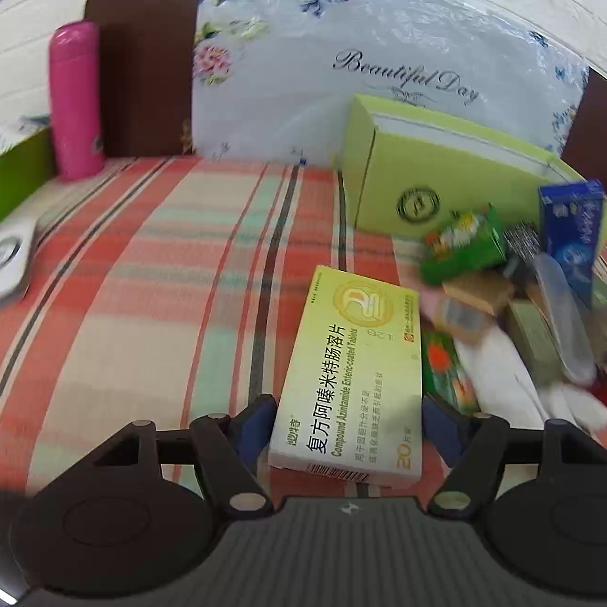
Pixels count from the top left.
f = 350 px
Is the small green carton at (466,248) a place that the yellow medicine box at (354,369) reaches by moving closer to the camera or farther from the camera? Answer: farther
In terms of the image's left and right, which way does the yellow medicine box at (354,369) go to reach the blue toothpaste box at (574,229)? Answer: right
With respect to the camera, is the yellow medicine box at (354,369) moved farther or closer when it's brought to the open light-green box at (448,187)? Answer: farther
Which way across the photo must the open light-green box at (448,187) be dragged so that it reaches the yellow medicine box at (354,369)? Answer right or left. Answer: left
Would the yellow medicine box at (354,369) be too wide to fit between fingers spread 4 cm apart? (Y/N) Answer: Y
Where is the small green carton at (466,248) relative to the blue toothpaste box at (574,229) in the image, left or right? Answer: left
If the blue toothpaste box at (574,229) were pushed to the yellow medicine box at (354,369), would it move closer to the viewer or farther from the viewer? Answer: closer
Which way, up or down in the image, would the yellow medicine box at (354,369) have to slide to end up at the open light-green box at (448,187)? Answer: up
